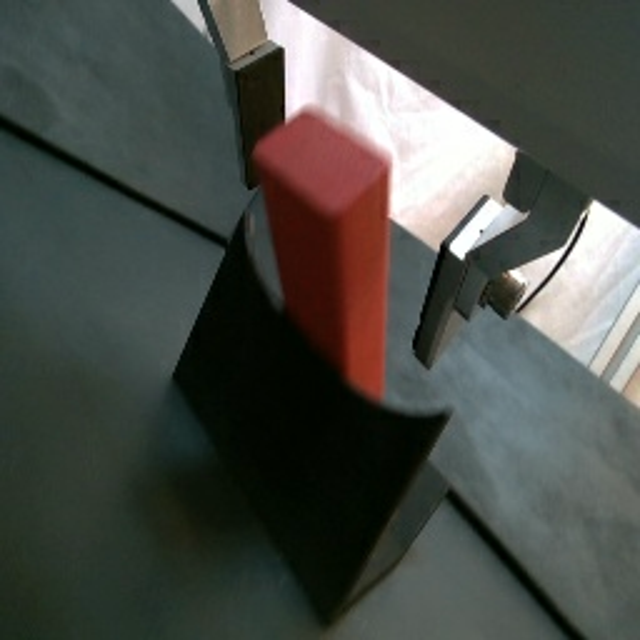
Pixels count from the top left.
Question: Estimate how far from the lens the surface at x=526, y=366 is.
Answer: 40.9cm

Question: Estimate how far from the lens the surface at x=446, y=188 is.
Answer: 60.3cm

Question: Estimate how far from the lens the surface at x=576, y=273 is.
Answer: 51.1cm

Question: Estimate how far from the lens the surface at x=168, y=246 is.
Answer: 37.2cm

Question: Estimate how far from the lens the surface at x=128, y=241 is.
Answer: 31.6cm

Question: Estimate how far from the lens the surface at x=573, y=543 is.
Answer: 31.2cm

